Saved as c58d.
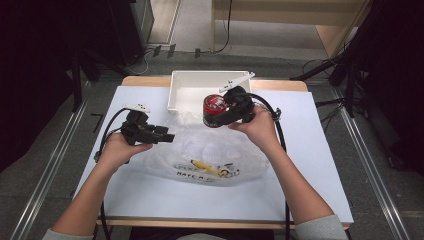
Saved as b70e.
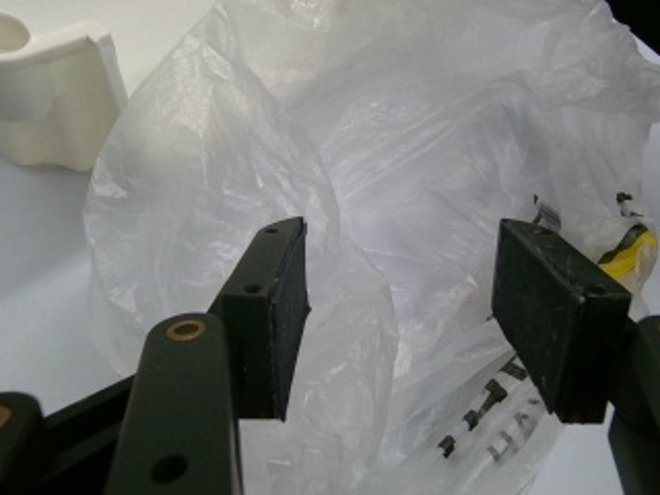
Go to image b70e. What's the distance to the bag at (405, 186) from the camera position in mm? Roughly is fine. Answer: Around 251 mm.
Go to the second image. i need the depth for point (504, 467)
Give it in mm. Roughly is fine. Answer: It's 182 mm away.
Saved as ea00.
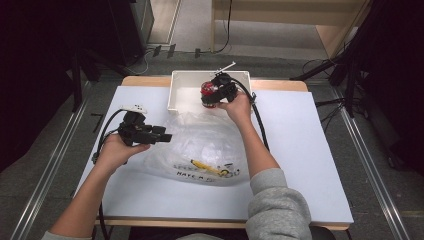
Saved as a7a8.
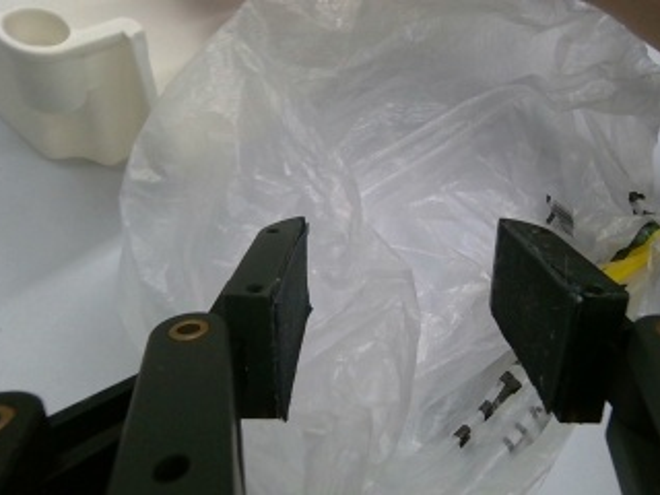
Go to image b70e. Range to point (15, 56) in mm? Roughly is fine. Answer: Point (15, 56) sits about 127 mm away.
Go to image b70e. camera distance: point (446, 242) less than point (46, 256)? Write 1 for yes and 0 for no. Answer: 0
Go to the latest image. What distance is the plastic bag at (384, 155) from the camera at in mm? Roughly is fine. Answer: Roughly 255 mm from the viewpoint.
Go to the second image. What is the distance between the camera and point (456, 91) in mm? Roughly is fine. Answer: Maybe 299 mm.
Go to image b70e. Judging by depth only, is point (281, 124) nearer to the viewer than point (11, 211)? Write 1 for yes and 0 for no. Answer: 1
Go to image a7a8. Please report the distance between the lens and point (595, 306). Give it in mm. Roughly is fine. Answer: Around 73 mm.
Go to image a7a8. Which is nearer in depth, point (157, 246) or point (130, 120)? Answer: Going with point (157, 246).
